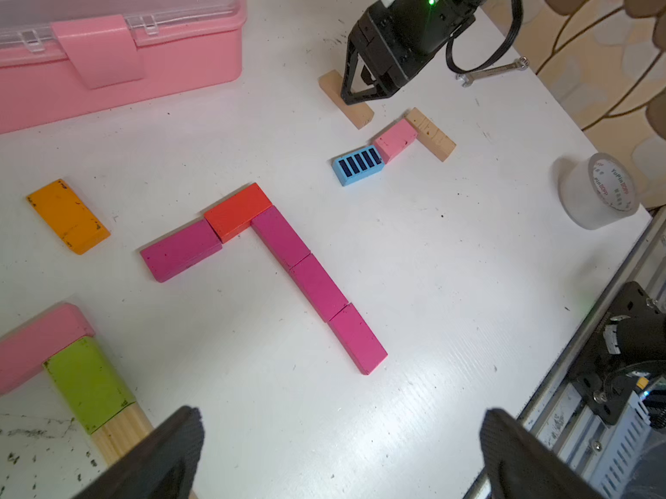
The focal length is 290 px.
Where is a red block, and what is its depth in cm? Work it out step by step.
Pixel: (238, 211)
Edges: (213, 228), (264, 193)
Apparent size = sqrt((264 - 213)^2 + (228 - 193)^2) = 62 px
Physical size: about 5.8 cm
Distance = focal length * physical size / apparent size = 290 * 5.8 / 62 = 27.1 cm
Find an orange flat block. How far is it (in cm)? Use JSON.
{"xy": [68, 215], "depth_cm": 23.9}
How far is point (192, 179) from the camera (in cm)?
28.9
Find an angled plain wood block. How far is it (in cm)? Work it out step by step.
Pixel: (430, 134)
Edges: (405, 112), (450, 154)
Apparent size = sqrt((450 - 405)^2 + (154 - 112)^2) = 62 px
Physical size: about 7.8 cm
Distance = focal length * physical size / apparent size = 290 * 7.8 / 62 = 36.5 cm
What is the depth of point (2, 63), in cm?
20.8
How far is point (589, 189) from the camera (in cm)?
39.2
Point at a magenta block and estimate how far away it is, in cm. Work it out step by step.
Pixel: (181, 249)
Edges: (172, 233), (191, 266)
Apparent size = sqrt((191 - 172)^2 + (266 - 233)^2) = 38 px
Physical size: about 3.2 cm
Distance = focal length * physical size / apparent size = 290 * 3.2 / 38 = 24.4 cm
